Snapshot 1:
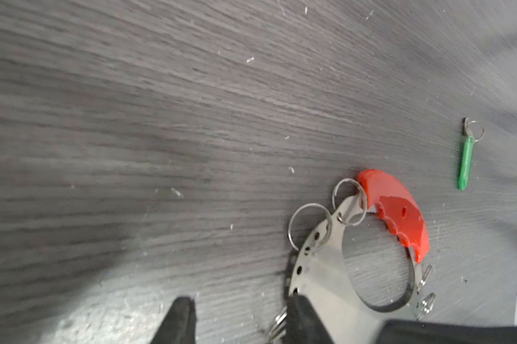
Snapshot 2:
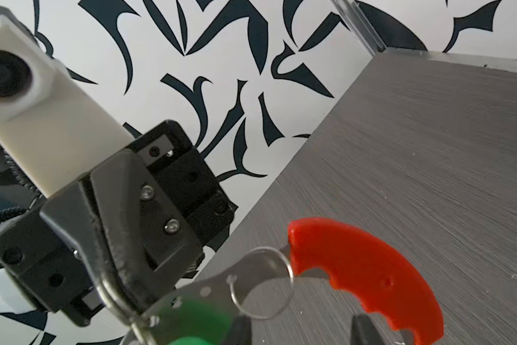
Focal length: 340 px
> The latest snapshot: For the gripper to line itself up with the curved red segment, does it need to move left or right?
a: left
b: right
b
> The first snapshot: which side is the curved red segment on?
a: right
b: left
a
